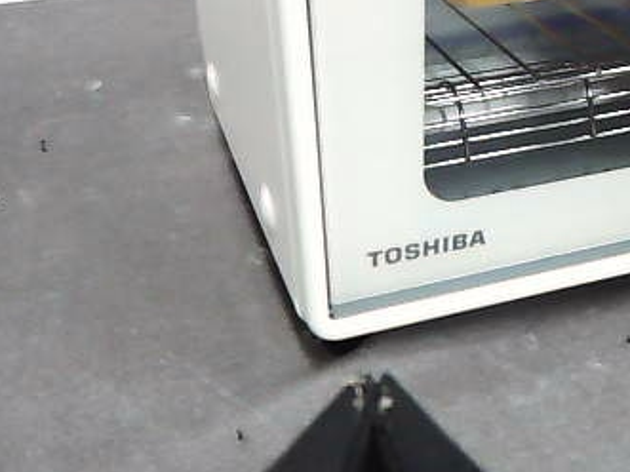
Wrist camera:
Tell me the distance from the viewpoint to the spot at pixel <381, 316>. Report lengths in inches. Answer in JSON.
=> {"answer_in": 11.4}
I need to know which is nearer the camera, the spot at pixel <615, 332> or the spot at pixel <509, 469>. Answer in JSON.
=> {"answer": "spot at pixel <509, 469>"}
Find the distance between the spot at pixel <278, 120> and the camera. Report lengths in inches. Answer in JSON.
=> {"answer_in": 9.9}
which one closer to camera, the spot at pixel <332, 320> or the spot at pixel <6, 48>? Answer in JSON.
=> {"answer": "spot at pixel <332, 320>"}
